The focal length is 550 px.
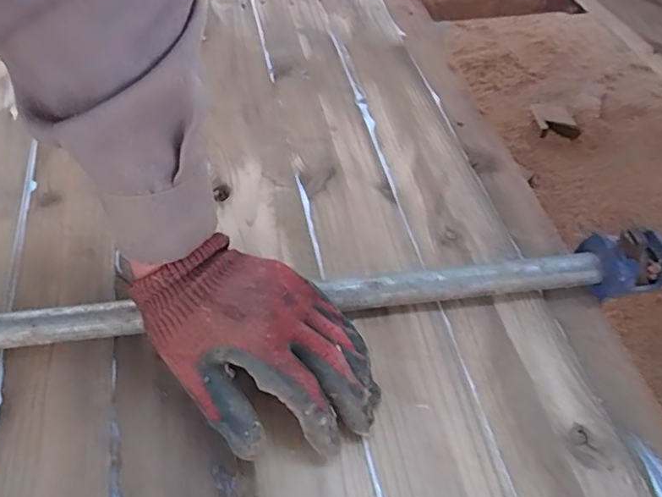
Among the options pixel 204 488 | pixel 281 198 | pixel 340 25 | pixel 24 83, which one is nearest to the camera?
pixel 24 83

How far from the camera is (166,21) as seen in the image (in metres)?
0.263

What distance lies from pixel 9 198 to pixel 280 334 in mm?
301

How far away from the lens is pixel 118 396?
37.5cm

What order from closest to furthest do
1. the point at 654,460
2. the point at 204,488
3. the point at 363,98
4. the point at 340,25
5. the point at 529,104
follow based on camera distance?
1. the point at 204,488
2. the point at 654,460
3. the point at 363,98
4. the point at 340,25
5. the point at 529,104

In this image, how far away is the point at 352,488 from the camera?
361mm

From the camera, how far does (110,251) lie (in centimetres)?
44.9

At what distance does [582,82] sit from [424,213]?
113.3cm

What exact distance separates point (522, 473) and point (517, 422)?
0.035 metres

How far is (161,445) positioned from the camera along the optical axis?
0.359 m

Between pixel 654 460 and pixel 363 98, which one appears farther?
pixel 363 98

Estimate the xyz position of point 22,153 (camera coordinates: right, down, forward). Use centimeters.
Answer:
(-30.0, -9.2, 50.2)

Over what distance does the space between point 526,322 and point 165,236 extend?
28.8 cm

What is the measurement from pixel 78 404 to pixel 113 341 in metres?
0.050

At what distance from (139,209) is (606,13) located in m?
0.676

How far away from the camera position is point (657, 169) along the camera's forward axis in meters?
1.301

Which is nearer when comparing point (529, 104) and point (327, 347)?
point (327, 347)

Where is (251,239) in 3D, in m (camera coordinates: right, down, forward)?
(-0.071, -0.008, 0.476)

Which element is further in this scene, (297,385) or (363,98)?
(363,98)

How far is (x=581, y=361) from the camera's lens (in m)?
0.441

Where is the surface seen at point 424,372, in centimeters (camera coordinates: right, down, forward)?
(6.5, 8.9, 41.7)

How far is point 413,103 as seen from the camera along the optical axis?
0.609 m

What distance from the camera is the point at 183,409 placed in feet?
1.236
